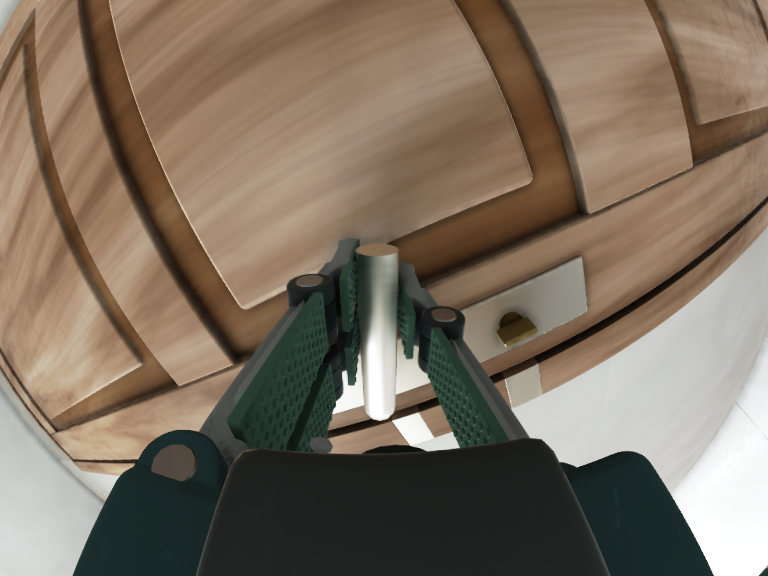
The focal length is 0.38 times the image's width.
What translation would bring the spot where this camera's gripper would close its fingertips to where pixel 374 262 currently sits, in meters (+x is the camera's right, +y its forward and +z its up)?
(-0.001, -0.030, 0.018)

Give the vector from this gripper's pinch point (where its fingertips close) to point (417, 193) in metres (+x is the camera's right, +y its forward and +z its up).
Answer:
(0.027, 0.018, 0.070)

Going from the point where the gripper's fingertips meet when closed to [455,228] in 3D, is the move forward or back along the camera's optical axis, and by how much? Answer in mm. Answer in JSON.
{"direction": "forward", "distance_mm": 37}

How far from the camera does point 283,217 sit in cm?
19.8

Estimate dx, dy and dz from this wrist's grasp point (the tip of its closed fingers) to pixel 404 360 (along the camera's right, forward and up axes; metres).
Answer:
(0.021, 0.064, -0.055)

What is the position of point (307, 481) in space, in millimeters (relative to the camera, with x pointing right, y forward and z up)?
(-6, 20, -16)

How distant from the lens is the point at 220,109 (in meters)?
0.16

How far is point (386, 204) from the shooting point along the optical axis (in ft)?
0.65

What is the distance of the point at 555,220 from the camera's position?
20.9cm

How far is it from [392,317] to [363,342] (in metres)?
0.02

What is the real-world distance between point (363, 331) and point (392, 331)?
0.055ft

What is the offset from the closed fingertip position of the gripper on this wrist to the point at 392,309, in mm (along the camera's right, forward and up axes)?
(9, -15, -7)

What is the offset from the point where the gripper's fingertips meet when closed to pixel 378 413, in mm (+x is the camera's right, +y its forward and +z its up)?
(0, 15, -82)

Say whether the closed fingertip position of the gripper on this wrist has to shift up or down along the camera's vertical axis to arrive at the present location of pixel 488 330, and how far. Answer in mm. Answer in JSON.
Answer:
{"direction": "down", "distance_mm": 30}

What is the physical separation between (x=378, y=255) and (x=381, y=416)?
117 mm

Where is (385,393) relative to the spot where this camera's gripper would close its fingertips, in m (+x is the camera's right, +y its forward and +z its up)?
(0.005, 0.008, -0.064)

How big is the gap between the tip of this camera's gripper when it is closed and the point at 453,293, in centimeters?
7.2

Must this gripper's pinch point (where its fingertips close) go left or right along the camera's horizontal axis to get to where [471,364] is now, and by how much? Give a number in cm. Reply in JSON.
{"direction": "right", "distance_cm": 3.7}

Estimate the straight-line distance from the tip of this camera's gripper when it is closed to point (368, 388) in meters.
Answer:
0.06

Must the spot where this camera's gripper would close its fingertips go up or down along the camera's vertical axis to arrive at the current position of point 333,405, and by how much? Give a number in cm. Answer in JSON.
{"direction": "down", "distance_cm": 5.0}
